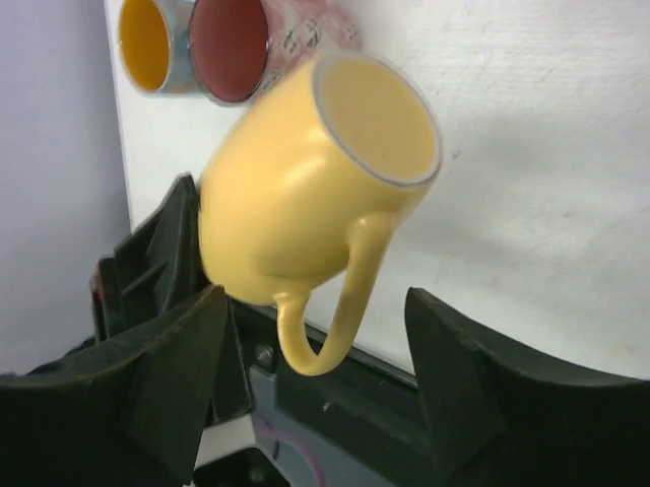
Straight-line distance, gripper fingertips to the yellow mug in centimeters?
4.0
